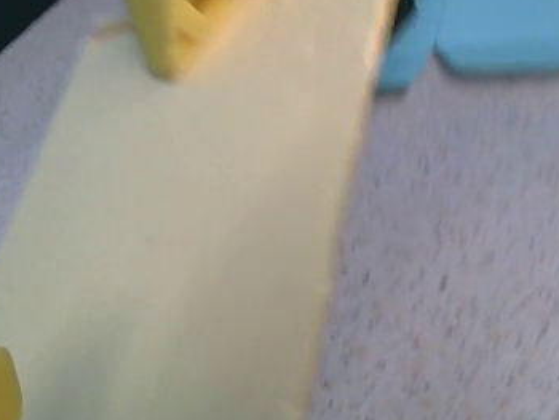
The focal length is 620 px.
Q: Of the two, pixel (328, 59) and pixel (82, 257), which is closest to the camera?
A: Pixel (328, 59).
Q: What's the distance to pixel (543, 107) from the camera position?
A: About 32.3 centimeters.
Q: Can you tell me whether pixel (133, 321) or pixel (126, 59) is closer to the camera?
A: Pixel (133, 321).
Q: Pixel (168, 120) is how far from the camera?
A: About 18.0 centimeters.
Q: Distance of pixel (259, 61) from the lens?
A: About 16.7 centimeters.
Q: distance pixel (82, 257) and pixel (133, 321)
A: About 3.2 centimeters.
Q: What's the straight distance from pixel (543, 107) over to pixel (126, 59)?
A: About 22.5 centimeters.
